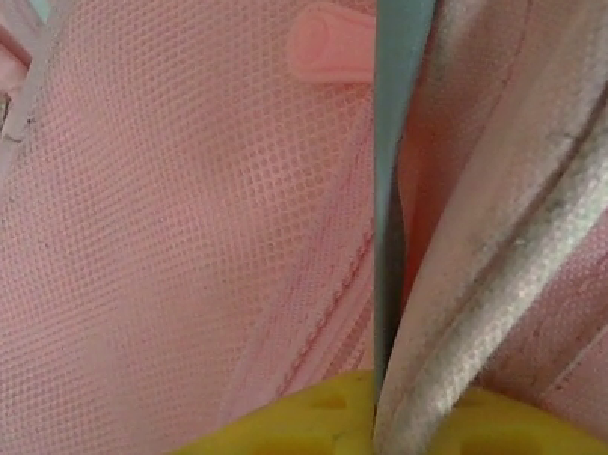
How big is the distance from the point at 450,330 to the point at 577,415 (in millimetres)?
26

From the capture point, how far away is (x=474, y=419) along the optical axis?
0.073 metres

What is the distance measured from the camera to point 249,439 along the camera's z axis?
73mm

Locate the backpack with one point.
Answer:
(162, 198)

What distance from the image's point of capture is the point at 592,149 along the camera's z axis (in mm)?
61

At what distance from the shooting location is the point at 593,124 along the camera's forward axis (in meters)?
0.062

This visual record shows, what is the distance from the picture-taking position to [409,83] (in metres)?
0.075

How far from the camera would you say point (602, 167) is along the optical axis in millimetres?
61

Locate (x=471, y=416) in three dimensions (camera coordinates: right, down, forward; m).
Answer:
(0.021, 0.024, 0.074)

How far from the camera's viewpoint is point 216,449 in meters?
0.071

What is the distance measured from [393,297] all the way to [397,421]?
1.8 cm

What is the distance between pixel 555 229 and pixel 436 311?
16 mm

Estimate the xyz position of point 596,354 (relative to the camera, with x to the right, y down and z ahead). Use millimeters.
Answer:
(39, 17, 78)

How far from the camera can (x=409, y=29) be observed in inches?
2.94
